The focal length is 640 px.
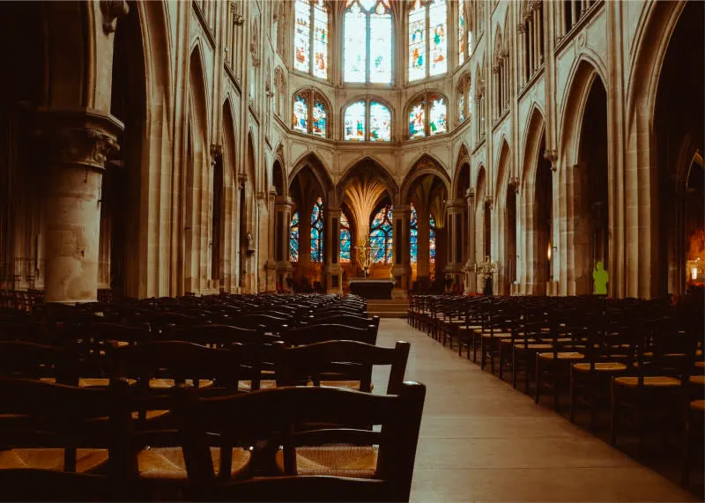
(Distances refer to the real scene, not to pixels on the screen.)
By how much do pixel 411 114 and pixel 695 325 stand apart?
3911 centimetres

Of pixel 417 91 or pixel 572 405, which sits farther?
pixel 417 91

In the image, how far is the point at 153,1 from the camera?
15.2 meters

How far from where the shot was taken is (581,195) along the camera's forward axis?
839 inches

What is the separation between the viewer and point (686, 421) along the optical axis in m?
4.32

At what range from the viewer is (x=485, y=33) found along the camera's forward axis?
3306 centimetres

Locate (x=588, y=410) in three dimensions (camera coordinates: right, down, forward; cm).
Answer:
(258, 173, 696)

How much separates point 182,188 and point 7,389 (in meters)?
15.4

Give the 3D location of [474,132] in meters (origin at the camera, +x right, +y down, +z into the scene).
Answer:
(6.95, -6.78, 36.31)

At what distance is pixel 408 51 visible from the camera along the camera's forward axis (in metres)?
43.9

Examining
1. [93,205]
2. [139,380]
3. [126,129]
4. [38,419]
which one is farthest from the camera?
[126,129]

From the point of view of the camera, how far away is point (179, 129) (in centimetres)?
1669

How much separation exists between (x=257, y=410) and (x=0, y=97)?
18.0 meters

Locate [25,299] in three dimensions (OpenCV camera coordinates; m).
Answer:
(-6.65, 0.97, 12.99)

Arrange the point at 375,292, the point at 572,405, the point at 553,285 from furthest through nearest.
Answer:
the point at 375,292, the point at 553,285, the point at 572,405

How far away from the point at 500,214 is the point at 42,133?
23811 mm

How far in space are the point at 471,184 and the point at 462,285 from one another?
280 inches

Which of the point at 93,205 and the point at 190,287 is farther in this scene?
the point at 190,287

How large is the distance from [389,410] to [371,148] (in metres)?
41.9

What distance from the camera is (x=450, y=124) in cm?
4128

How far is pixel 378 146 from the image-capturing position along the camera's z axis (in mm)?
43188

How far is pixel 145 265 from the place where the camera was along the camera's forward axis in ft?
49.7

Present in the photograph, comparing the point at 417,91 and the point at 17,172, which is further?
the point at 417,91
